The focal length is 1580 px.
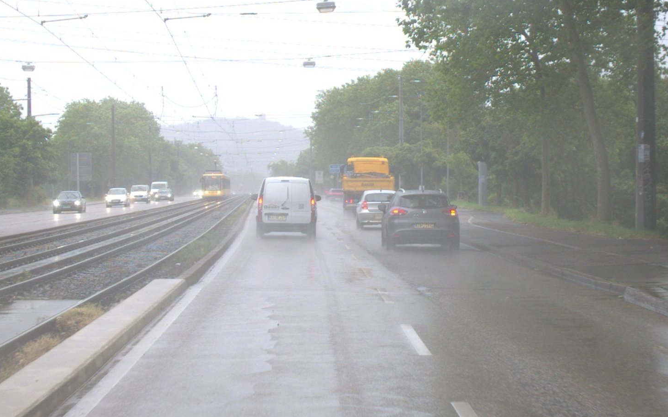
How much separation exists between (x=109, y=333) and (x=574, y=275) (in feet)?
42.9

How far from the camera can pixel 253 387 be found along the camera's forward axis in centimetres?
1197

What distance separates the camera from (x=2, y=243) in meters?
41.3

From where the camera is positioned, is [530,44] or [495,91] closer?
[530,44]

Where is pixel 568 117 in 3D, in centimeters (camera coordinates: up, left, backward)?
(334, -863, -5796)

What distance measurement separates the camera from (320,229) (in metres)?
44.4

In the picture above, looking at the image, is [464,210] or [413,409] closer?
[413,409]

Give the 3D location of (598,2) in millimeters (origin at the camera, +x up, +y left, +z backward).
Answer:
(5621, -7264, -43282)

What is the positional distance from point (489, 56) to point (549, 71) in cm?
267

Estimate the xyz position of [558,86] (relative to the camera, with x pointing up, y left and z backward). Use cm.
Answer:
(400, -738, -5184)

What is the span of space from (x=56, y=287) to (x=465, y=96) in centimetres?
2948

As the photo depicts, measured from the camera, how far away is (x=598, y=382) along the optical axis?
40.3ft

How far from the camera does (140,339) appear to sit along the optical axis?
14.8 m

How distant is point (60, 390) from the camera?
1082cm

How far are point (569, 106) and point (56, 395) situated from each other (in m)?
42.0

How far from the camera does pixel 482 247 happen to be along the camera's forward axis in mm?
40547

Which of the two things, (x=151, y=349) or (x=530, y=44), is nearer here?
(x=151, y=349)

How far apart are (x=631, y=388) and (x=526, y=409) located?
1.54 meters

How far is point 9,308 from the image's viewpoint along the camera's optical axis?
21034 mm

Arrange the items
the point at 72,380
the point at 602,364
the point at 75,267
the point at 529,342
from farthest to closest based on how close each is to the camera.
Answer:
1. the point at 75,267
2. the point at 529,342
3. the point at 602,364
4. the point at 72,380

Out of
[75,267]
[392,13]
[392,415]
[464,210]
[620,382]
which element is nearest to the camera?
[392,415]

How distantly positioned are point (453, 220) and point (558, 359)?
22.0m

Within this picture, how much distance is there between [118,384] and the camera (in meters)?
12.1
